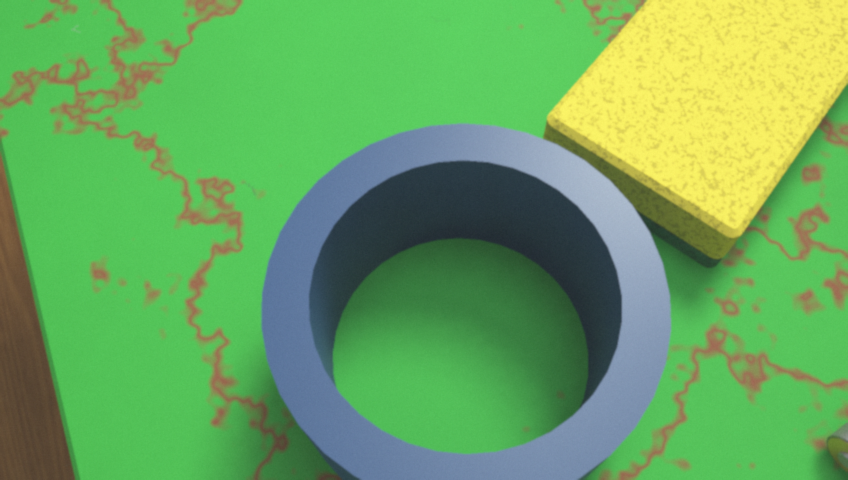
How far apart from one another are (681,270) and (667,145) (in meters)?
0.040

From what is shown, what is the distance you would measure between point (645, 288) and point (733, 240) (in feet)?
0.167

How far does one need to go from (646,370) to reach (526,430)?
2.11 inches

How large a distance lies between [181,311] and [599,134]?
0.138m

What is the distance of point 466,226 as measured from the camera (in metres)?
0.244

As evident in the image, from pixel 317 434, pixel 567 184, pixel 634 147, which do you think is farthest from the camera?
pixel 634 147

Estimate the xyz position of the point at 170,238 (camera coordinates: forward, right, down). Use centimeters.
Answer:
(25.4, -8.1, 0.0)

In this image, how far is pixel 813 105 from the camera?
24.2 cm

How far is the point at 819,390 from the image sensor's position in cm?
22.9

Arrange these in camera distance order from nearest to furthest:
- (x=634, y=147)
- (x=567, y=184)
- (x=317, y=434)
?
(x=317, y=434), (x=567, y=184), (x=634, y=147)

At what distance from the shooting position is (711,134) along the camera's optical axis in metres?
0.238

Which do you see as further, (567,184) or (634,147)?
(634,147)

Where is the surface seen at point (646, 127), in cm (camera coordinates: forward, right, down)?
(23.9, 6.7, -3.4)

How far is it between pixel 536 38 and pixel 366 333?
0.411 feet

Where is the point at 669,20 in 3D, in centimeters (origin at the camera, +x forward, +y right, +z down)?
(25.7, 8.0, -7.1)

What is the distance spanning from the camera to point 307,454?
0.735 ft

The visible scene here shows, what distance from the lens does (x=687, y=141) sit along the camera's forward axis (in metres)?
0.237

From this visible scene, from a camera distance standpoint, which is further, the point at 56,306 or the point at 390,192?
the point at 56,306

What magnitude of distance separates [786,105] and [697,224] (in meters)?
0.049

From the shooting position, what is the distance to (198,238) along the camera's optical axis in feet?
0.833

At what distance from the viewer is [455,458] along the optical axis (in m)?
0.176

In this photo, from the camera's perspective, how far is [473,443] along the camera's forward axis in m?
0.225
